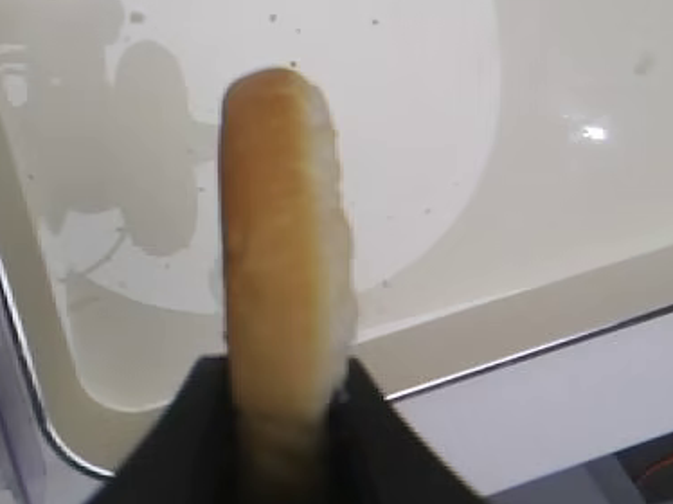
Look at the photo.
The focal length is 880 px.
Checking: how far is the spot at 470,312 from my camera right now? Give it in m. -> 0.292 metres
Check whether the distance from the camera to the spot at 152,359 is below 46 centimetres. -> Yes
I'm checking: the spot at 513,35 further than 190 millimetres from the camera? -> Yes
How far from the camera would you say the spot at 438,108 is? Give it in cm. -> 27.3 centimetres
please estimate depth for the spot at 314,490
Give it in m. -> 0.101 metres
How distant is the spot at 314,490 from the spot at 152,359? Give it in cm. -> 17.4 centimetres
